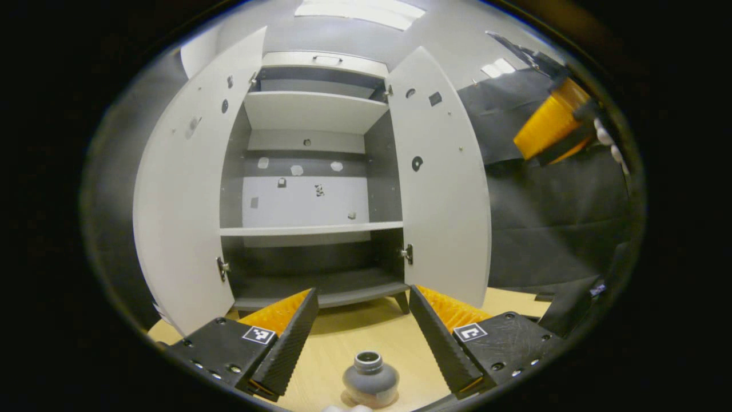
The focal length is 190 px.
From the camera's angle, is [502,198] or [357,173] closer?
[357,173]

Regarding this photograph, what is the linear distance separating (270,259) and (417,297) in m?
0.568

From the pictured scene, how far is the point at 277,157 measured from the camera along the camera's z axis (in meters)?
0.606

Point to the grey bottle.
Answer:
(370, 379)

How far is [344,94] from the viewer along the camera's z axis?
61.8 cm

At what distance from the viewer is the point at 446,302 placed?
107mm

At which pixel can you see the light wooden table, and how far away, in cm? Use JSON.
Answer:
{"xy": [366, 332], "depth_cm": 39.5}

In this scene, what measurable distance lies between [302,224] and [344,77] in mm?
638

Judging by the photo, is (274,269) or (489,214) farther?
(274,269)

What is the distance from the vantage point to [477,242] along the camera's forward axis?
0.264 metres

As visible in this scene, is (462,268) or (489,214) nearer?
(489,214)

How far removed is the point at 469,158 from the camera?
27.3 cm

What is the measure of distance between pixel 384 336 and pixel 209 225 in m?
0.502

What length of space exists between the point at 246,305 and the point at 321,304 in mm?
183

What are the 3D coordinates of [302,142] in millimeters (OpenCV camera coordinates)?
(-247, -295, 648)

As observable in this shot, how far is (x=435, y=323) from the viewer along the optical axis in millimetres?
86

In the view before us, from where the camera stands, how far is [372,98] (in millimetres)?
628

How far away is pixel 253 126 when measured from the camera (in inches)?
21.42

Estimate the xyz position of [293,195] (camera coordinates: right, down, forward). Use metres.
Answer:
(-0.261, -0.055, 0.626)
